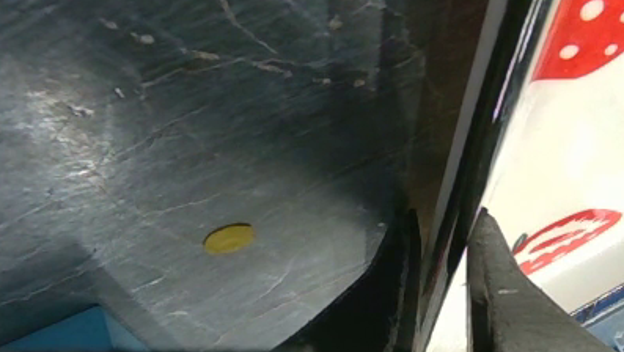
Q: What is the true 3D distance from the spot at x=62, y=101 to the spot at x=16, y=16?
A: ~1.3 cm
Q: Next: the spot at x=16, y=16 or the spot at x=16, y=278, which is closer to the camera?
A: The spot at x=16, y=16 sits closer.
Q: Is the spot at x=128, y=184 out past 20 cm from the camera?
A: No.
Q: What's the depth to the spot at x=62, y=101?
A: Looks like 7.9 cm.
